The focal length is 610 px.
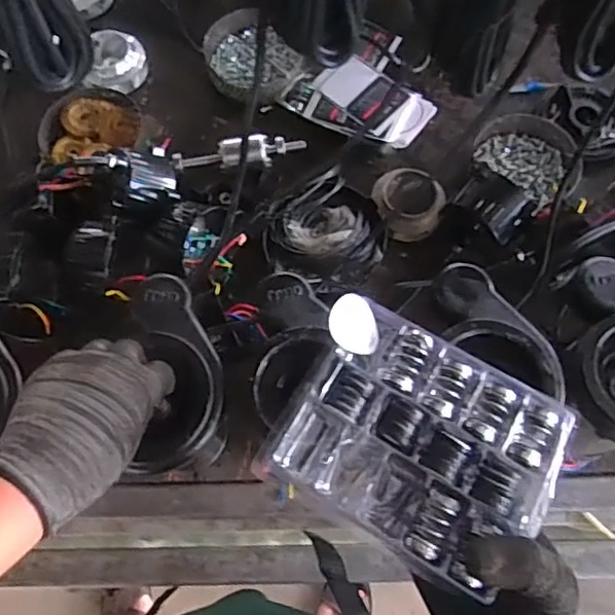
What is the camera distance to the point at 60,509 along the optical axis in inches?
15.66

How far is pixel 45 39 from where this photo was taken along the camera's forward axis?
408mm

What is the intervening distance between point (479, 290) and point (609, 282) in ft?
0.392

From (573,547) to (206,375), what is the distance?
16.96 inches

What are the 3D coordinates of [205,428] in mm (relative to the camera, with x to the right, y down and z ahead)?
(-85, 101, 514)

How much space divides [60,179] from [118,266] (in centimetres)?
14.0

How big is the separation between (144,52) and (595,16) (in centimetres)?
64.6

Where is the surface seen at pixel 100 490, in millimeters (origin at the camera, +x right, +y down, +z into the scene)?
(-142, 124, 424)

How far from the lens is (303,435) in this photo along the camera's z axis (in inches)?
15.86

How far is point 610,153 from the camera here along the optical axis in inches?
31.35

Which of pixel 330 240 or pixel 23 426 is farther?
pixel 330 240

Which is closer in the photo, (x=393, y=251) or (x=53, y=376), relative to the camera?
(x=53, y=376)

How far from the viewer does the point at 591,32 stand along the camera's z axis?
40.9 cm

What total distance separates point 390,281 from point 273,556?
12.96 inches

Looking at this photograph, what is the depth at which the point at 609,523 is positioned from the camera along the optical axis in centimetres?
129.7

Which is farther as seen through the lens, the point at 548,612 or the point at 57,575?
the point at 57,575

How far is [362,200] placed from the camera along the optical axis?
721mm

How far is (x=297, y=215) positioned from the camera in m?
0.725

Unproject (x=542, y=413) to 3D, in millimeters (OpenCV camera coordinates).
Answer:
(153, 69, 395)

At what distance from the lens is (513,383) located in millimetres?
407

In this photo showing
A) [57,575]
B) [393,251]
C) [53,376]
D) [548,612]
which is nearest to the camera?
[548,612]

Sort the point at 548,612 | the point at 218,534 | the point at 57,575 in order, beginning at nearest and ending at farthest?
the point at 548,612, the point at 57,575, the point at 218,534

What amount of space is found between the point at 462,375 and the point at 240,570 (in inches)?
14.43
